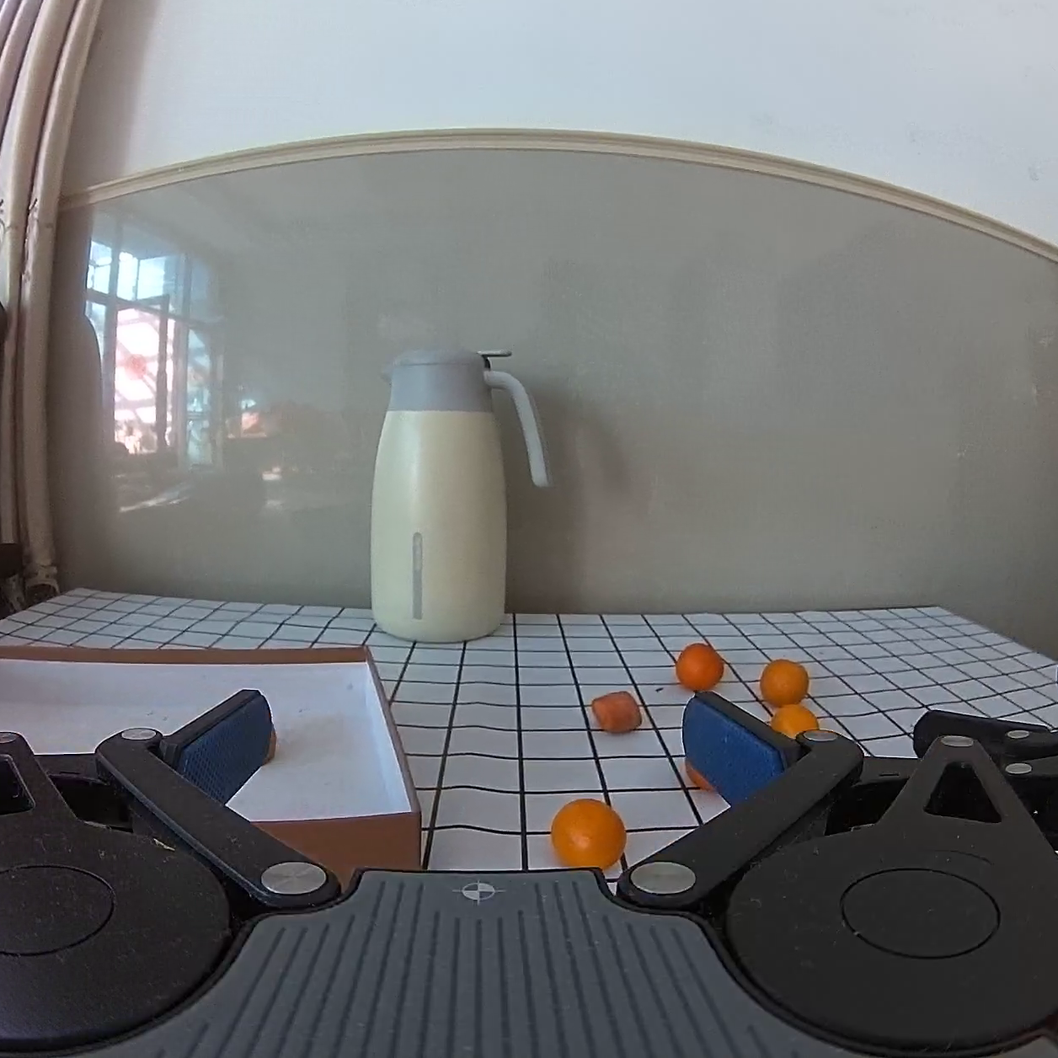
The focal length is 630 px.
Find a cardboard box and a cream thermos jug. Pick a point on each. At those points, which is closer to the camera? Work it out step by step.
Cardboard box: pixel (336, 789), depth: about 33.2 cm
Cream thermos jug: pixel (439, 500), depth: about 57.7 cm
Depths: 33.2 < 57.7
Closer: cardboard box
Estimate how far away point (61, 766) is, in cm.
8.1
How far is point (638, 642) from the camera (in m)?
0.603
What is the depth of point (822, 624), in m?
0.639
